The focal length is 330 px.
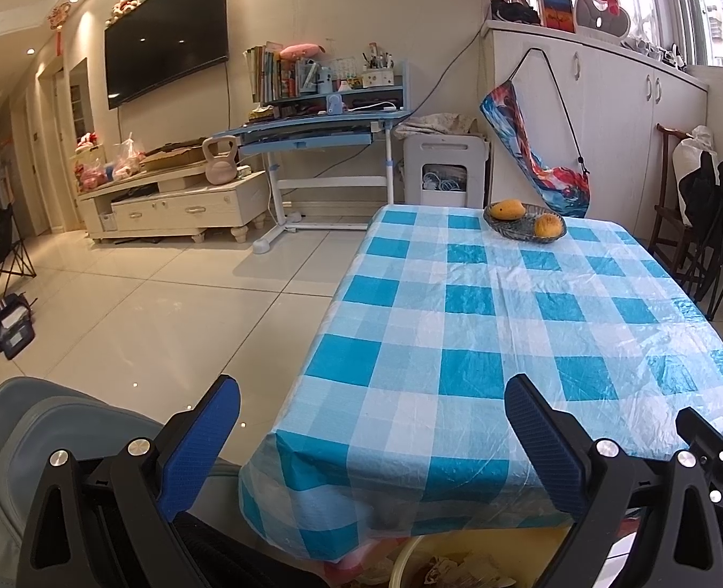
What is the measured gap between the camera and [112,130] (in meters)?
1.771

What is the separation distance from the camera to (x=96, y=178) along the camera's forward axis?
1.676m

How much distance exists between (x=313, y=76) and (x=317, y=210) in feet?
2.442

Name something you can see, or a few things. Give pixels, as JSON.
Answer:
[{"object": "yellow basin", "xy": [400, 575]}]

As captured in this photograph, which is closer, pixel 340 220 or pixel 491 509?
pixel 491 509

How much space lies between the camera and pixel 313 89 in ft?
4.469

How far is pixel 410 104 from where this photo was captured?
137.4 cm

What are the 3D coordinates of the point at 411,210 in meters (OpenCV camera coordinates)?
(0.090, -0.152, 0.584)

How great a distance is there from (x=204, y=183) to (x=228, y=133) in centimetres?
48.7

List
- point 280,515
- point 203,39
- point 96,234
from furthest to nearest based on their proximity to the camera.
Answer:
point 96,234 > point 203,39 > point 280,515

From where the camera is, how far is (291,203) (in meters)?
1.826

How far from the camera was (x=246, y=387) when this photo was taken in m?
0.835

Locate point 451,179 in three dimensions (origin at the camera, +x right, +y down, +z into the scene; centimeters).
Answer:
(39.1, -49.5, 133.6)

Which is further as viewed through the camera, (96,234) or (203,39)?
(96,234)

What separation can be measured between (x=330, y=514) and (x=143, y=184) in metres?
2.016

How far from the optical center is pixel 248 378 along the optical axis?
2.824 ft

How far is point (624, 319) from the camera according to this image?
28.9 centimetres

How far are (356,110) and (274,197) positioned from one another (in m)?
0.595
